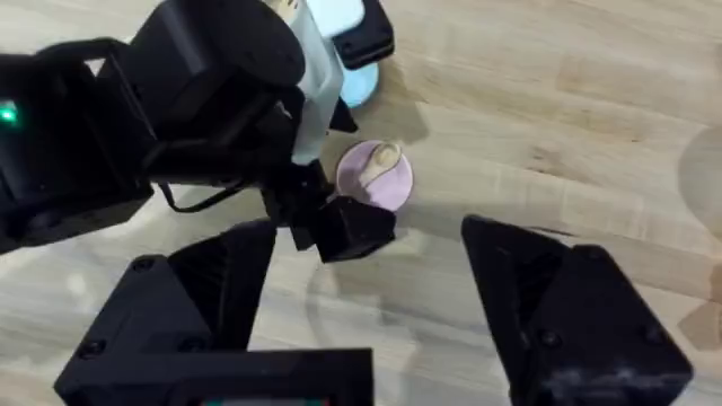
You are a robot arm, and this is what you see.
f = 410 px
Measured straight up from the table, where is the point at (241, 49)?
0.264 m
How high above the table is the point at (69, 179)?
0.257 m
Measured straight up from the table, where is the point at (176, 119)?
0.256 m
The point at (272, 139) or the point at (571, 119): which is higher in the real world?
the point at (272, 139)
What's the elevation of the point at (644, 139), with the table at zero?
0.000 m
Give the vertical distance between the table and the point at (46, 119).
0.258 m
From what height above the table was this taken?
0.438 m
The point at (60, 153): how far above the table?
0.257 m
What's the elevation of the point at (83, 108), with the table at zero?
0.244 m
